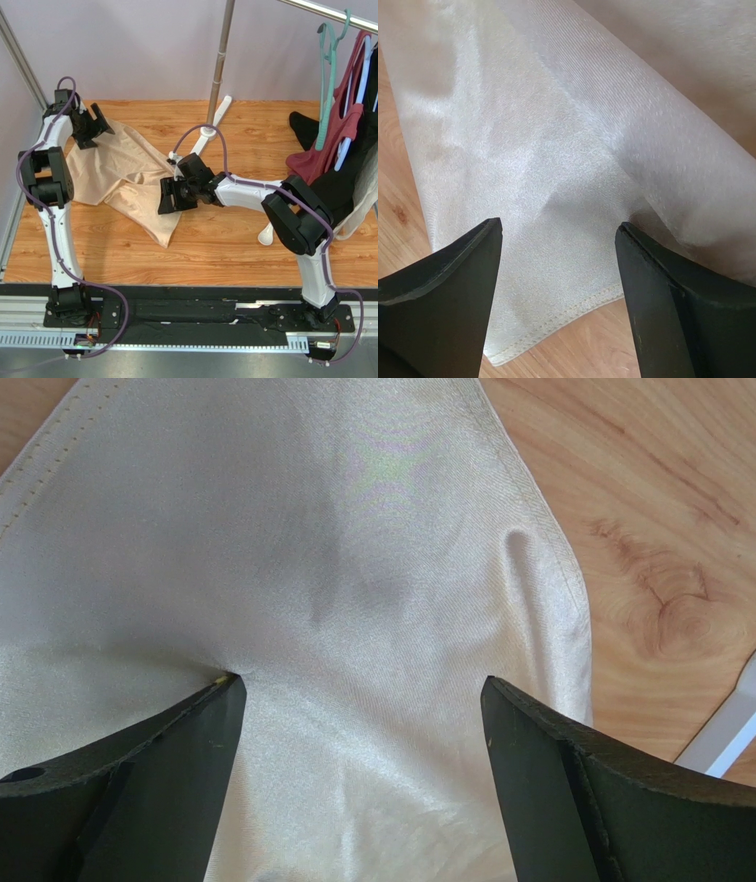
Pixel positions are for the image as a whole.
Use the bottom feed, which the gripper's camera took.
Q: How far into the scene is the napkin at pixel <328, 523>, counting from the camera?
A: 0.145 metres
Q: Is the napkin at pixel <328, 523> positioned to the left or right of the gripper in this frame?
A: left
